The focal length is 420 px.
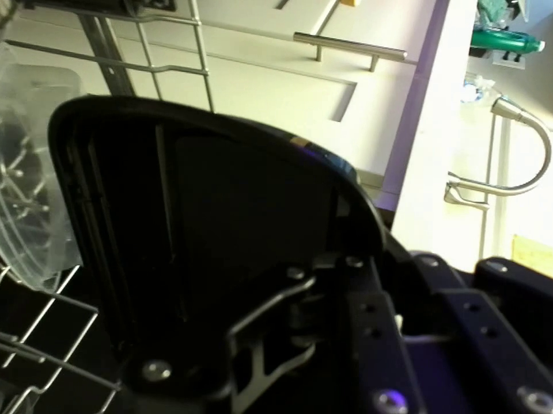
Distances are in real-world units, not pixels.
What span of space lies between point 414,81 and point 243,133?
0.450 meters

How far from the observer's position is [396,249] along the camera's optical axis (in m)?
0.137

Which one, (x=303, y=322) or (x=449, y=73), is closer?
(x=303, y=322)

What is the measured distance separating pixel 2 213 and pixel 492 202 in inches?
45.88

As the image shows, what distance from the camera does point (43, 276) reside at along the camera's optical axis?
328 mm

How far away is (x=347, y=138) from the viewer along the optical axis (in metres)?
0.489

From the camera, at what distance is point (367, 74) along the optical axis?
549mm

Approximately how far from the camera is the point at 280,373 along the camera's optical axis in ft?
0.378

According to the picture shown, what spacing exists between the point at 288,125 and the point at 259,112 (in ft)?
0.136

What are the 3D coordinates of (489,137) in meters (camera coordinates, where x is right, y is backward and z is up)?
(0.731, -1.429, 0.238)

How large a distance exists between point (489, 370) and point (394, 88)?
502 mm

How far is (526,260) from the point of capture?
3.580ft

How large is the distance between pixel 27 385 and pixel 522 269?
41.7cm

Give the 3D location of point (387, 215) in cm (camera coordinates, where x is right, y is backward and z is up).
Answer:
(11.6, -43.7, -0.9)

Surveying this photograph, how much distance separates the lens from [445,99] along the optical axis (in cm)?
48.6

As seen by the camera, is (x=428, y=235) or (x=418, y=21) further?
(x=418, y=21)

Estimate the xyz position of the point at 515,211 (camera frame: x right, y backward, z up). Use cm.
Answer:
(68.6, -119.3, -1.2)

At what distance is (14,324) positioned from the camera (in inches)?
16.16

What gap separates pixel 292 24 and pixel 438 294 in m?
0.585

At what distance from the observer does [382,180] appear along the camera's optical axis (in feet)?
1.498

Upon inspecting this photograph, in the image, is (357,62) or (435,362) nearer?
(435,362)

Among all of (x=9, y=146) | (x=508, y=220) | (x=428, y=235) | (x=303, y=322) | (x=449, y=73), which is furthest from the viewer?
(x=508, y=220)

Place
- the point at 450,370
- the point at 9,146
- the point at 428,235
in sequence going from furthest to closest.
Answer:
the point at 428,235 > the point at 9,146 > the point at 450,370
